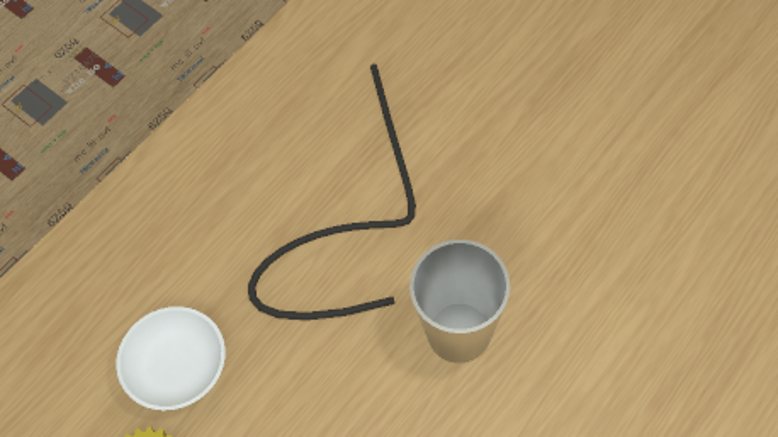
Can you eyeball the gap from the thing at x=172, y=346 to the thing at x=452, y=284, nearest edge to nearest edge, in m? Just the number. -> 0.155
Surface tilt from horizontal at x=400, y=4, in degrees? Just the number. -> 0
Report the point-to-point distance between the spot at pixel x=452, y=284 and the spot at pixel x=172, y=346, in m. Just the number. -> 0.229
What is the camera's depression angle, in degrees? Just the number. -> 65
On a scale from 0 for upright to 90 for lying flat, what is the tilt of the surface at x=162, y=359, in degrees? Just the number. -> 90
